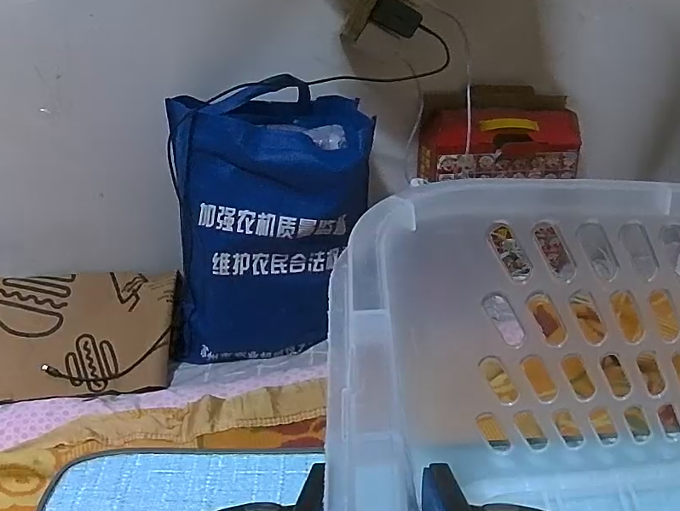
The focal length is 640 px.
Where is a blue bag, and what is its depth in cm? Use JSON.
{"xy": [272, 205], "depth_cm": 73.3}
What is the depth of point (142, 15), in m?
0.68
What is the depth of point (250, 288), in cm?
77.7
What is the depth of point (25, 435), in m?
0.61
